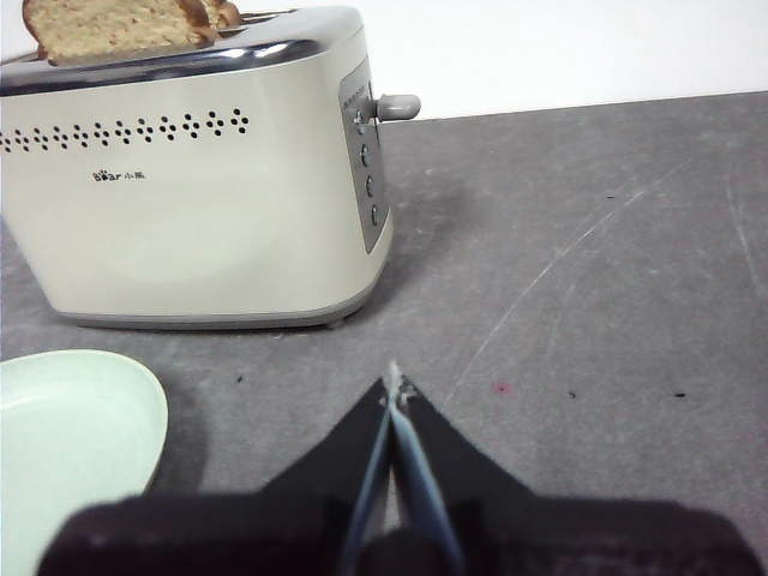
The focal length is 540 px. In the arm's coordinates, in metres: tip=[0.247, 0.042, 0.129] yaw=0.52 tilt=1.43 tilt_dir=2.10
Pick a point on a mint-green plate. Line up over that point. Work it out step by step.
Mint-green plate: pixel (84, 411)
Where the gripper would land: below the image
Error right in the image ≈ -0.192 m
Error up in the image ≈ 0.138 m
Image right, in the arm's axes = (cos(yaw), sin(yaw)) = (cos(0.52), sin(0.52)) = (0.868, 0.497)
Image up, in the arm's axes = (-sin(yaw), cos(yaw)) = (-0.497, 0.868)
Move = error right * image right + error up * image up = -0.192 * (0.868, 0.497) + 0.138 * (-0.497, 0.868) = (-0.235, 0.024) m
Target = tip + move = (0.247, 0.042) + (-0.235, 0.024) = (0.012, 0.066) m
Length of the move = sqrt((-0.235)^2 + 0.024^2) = 0.236 m
Lined up to begin with (within 0.02 m)? 0.236 >= 0.02, so no
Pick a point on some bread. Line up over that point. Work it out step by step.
Bread: pixel (70, 29)
Where the gripper would land: below the image
Error right in the image ≈ -0.169 m
Error up in the image ≈ 0.226 m
Image right, in the arm's axes = (cos(yaw), sin(yaw)) = (cos(0.52), sin(0.52)) = (0.868, 0.497)
Image up, in the arm's axes = (-sin(yaw), cos(yaw)) = (-0.497, 0.868)
Move = error right * image right + error up * image up = -0.169 * (0.868, 0.497) + 0.226 * (-0.497, 0.868) = (-0.259, 0.112) m
Target = tip + move = (0.247, 0.042) + (-0.259, 0.112) = (-0.012, 0.154) m
Length of the move = sqrt((-0.259)^2 + 0.112^2) = 0.282 m
Lined up to begin with (within 0.02 m)? 0.282 >= 0.02, so no
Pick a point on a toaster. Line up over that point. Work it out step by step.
Toaster: pixel (190, 186)
Where the gripper would land: below the image
Error right in the image ≈ -0.113 m
Error up in the image ≈ 0.189 m
Image right, in the arm's axes = (cos(yaw), sin(yaw)) = (cos(0.52), sin(0.52)) = (0.868, 0.497)
Image up, in the arm's axes = (-sin(yaw), cos(yaw)) = (-0.497, 0.868)
Move = error right * image right + error up * image up = -0.113 * (0.868, 0.497) + 0.189 * (-0.497, 0.868) = (-0.192, 0.108) m
Target = tip + move = (0.247, 0.042) + (-0.192, 0.108) = (0.055, 0.150) m
Length of the move = sqrt((-0.192)^2 + 0.108^2) = 0.220 m
Lined up to begin with (within 0.02 m)? 0.220 >= 0.02, so no
